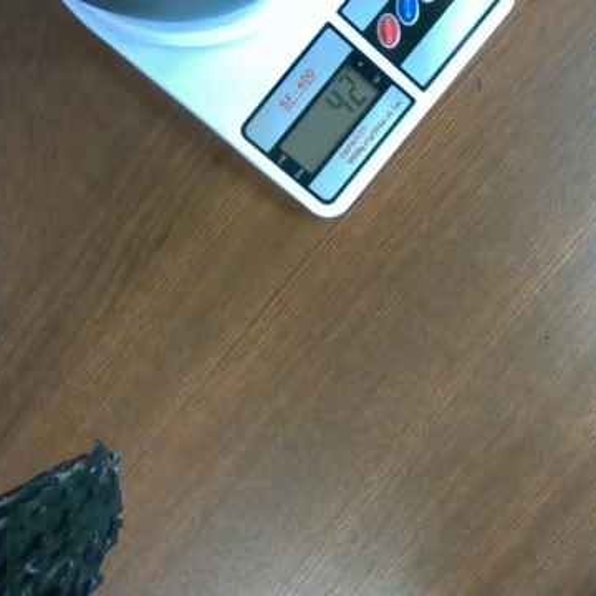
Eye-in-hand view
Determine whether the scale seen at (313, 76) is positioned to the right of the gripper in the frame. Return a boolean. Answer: false
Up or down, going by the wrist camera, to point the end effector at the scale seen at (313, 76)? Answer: up
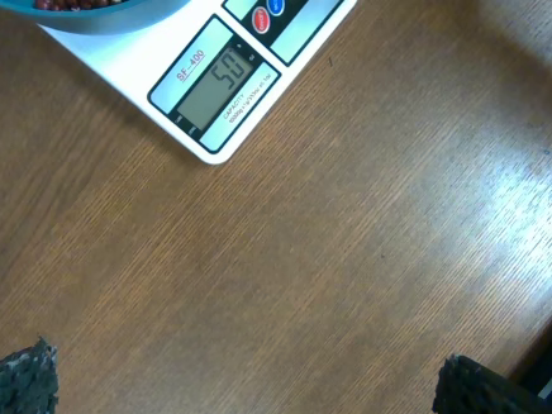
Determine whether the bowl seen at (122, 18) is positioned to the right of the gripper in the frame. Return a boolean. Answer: false
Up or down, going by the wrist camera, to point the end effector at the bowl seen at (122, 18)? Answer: up
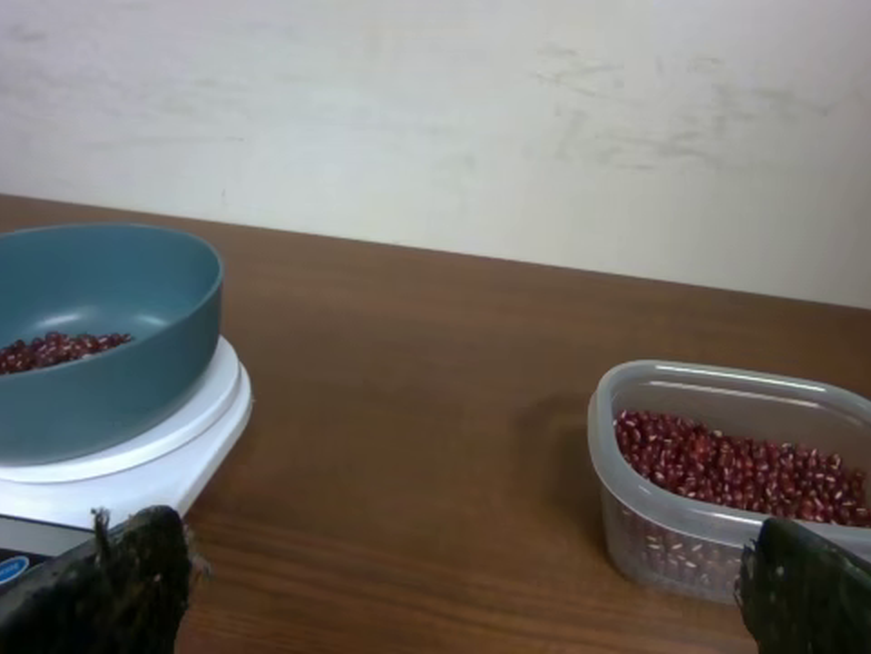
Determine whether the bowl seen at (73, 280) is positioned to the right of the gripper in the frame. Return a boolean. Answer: false
